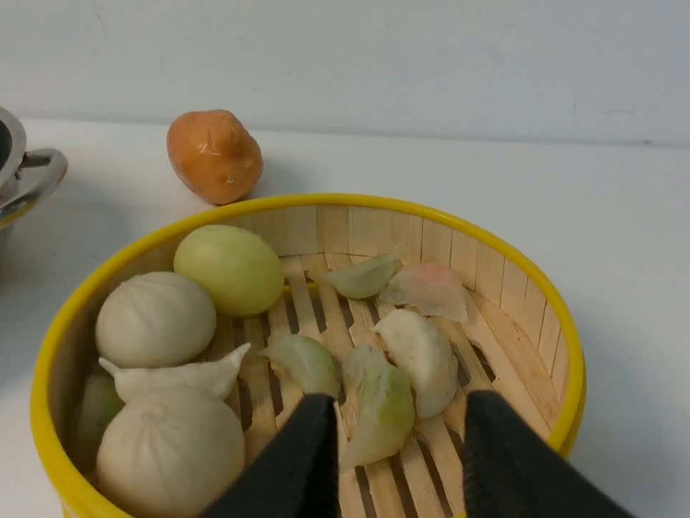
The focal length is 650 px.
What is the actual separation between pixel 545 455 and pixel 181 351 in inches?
8.68

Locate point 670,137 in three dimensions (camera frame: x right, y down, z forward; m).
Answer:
(0.278, -0.104, 0.549)

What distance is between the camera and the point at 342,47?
54.6 centimetres

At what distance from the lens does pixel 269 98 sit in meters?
0.58

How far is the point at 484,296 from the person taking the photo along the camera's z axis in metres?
0.34

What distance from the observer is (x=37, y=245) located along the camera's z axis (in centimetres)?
44.6

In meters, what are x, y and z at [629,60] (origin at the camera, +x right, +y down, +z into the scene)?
(0.229, -0.159, 0.517)

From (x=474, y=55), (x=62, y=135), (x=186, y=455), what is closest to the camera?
(x=186, y=455)

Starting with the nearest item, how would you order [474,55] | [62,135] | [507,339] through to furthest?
[507,339] < [474,55] < [62,135]

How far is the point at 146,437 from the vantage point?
0.739ft

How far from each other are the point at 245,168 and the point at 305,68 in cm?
14.9

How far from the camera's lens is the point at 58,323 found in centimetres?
27.6

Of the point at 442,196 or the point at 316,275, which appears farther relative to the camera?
the point at 442,196

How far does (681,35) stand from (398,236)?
0.31m

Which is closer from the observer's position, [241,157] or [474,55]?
[241,157]

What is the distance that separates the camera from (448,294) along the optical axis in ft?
1.09

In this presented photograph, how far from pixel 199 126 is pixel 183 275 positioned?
16.8 centimetres

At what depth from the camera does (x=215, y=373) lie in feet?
0.91

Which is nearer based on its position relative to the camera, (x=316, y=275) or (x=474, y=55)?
(x=316, y=275)

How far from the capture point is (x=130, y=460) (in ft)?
0.73

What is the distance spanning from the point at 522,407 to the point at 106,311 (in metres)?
0.18

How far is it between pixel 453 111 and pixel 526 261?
0.946ft

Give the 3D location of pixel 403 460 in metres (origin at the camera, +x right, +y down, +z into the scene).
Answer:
(0.024, 0.081, 0.260)
